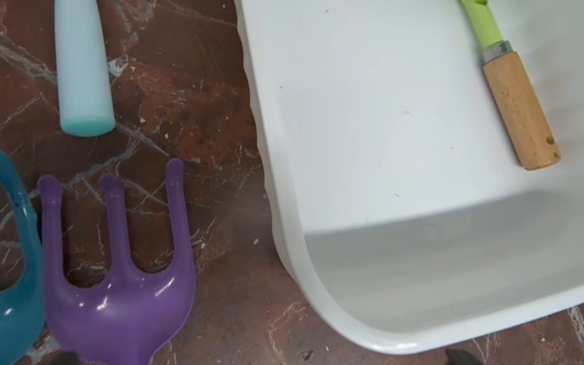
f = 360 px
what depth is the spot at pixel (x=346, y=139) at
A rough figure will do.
9 inches.

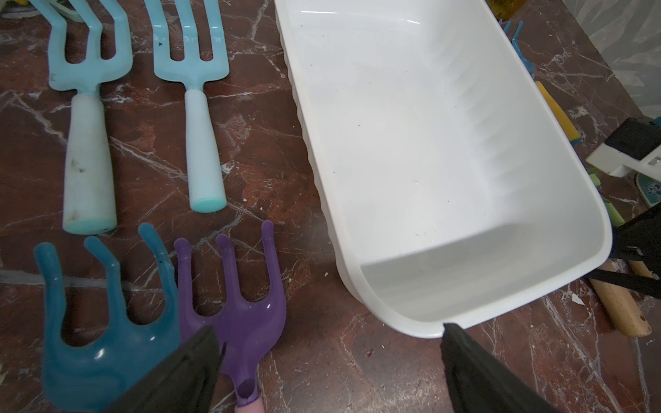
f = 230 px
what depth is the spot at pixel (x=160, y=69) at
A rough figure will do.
8 inches.

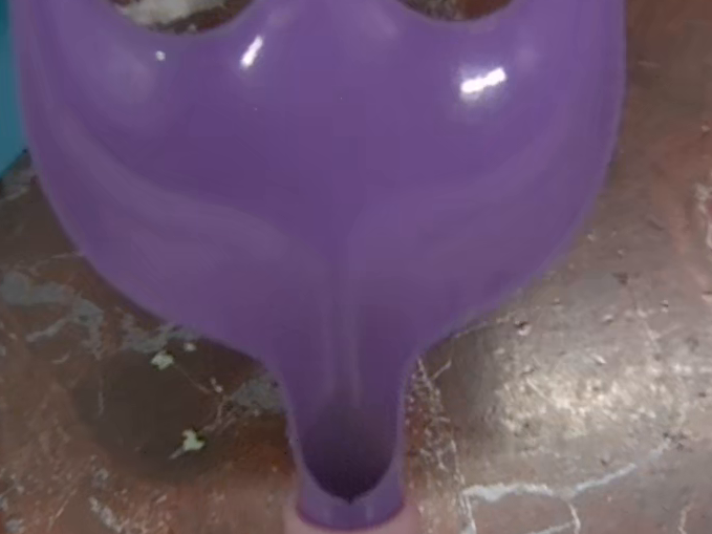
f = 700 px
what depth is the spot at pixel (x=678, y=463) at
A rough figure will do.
5 inches.

